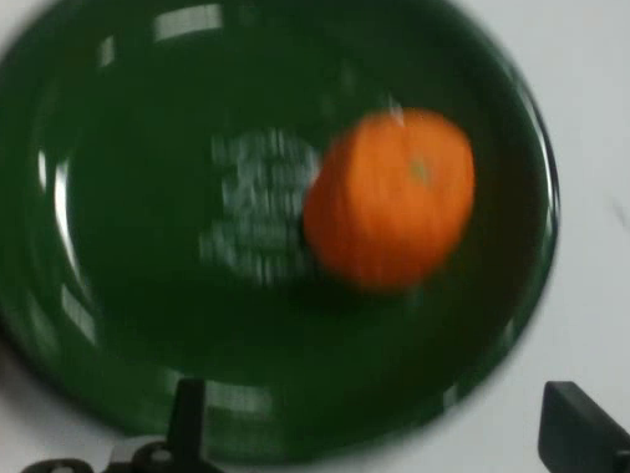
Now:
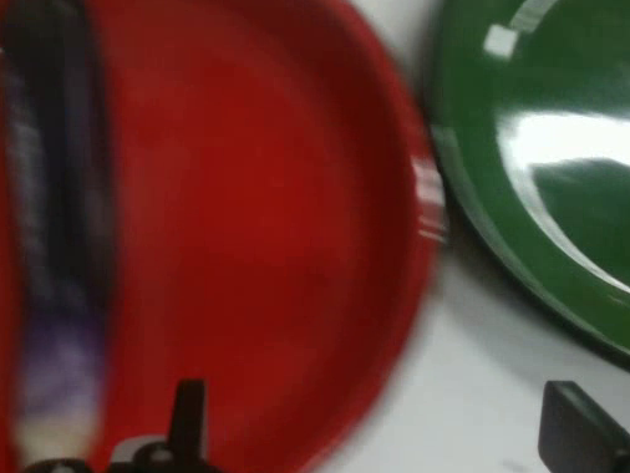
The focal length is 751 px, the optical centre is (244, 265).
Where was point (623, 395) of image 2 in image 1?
hidden
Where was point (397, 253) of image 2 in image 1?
out of view
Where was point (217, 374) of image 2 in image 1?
out of view
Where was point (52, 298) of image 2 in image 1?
out of view
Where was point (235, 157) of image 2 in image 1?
out of view
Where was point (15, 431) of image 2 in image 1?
out of view
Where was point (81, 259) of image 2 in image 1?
out of view
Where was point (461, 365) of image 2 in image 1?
[3, 442]
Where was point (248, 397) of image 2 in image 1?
out of view
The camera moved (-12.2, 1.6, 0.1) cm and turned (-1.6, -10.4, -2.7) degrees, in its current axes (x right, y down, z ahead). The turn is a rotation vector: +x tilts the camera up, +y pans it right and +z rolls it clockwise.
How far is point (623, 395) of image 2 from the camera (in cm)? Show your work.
In image 1: hidden, so can't triangulate
Estimated depth ≈ 28.3 cm
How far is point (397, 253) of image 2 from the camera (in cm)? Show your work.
In image 1: out of view, so can't triangulate
Estimated depth ≈ 28.0 cm
